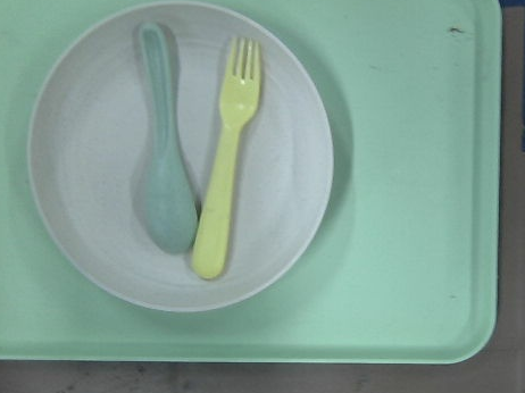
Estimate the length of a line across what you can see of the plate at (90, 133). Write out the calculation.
Real size: about 20.0 cm
Edges: (28, 156), (332, 156)
Size in pixels = 332 - 28 = 304 px
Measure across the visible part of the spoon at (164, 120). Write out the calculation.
Real size: about 15.3 cm
Edges: (158, 24), (173, 252)
Size in pixels = sqrt((173 - 158)^2 + (252 - 24)^2) = 228 px
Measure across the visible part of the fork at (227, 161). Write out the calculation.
Real size: about 16.4 cm
Edges: (207, 279), (249, 40)
Size in pixels = sqrt((249 - 207)^2 + (279 - 40)^2) = 243 px
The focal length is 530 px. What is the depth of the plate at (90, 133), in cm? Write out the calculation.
Depth = focal length * real size / size in pixels = 530 * 20.0 / 304 = 34.9 cm
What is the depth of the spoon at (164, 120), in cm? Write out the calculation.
Depth = focal length * real size / size in pixels = 530 * 15.3 / 228 = 35.6 cm
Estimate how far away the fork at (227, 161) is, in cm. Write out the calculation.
Depth = focal length * real size / size in pixels = 530 * 16.4 / 243 = 35.8 cm
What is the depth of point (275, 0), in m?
0.367
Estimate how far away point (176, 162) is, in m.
0.362
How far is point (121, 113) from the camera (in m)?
0.367
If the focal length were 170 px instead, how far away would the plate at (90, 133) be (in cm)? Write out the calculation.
Depth = focal length * real size / size in pixels = 170 * 20.0 / 304 = 11.2 cm
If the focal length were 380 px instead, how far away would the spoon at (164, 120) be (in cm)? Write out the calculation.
Depth = focal length * real size / size in pixels = 380 * 15.3 / 228 = 25.5 cm
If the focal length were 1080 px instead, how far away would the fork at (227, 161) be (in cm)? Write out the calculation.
Depth = focal length * real size / size in pixels = 1080 * 16.4 / 243 = 72.9 cm
